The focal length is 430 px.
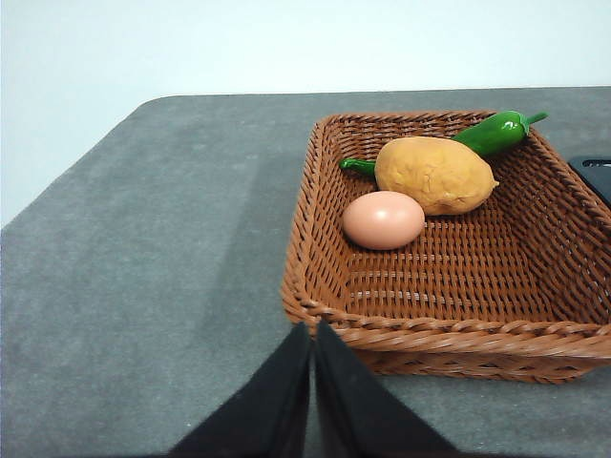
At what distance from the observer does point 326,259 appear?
0.901 feet

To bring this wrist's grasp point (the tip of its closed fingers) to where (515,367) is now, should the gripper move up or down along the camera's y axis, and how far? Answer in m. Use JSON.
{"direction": "down", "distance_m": 0.043}

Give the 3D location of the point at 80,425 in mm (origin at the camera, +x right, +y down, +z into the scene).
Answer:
(-120, 102, 226)

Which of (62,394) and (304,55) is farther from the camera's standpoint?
(304,55)

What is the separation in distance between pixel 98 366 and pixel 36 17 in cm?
62.9

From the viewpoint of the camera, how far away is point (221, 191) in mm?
433

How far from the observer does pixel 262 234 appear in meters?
0.368

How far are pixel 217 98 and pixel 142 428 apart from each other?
576mm

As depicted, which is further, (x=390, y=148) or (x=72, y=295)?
(x=390, y=148)

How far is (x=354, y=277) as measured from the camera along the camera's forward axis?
0.302 meters

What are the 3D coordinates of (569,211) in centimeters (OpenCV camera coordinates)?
(17.1, -1.2, 29.1)

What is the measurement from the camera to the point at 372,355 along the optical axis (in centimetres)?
22.0

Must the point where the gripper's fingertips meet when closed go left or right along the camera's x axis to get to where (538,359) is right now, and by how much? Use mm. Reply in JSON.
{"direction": "right", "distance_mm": 112}

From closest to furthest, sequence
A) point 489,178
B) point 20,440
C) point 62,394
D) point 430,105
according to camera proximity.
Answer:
point 20,440 < point 62,394 < point 489,178 < point 430,105

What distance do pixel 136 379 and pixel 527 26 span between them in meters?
0.700

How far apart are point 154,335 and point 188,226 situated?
0.412ft

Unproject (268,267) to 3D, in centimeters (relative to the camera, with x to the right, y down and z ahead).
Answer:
(-3.4, 2.9, 33.0)

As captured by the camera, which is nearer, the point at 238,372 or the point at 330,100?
the point at 238,372

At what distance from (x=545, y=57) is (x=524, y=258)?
0.505 metres

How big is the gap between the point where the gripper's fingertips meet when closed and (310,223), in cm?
14.7

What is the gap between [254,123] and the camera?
23.57 inches

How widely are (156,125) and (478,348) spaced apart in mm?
546

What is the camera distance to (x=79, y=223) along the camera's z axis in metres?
0.389

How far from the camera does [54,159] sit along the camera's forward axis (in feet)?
2.525

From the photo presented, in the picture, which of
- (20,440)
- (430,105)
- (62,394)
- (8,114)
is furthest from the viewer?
(8,114)

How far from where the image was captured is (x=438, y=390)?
23.8 cm

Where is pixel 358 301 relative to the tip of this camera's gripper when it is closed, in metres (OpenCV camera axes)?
(0.029, 0.017, 0.160)
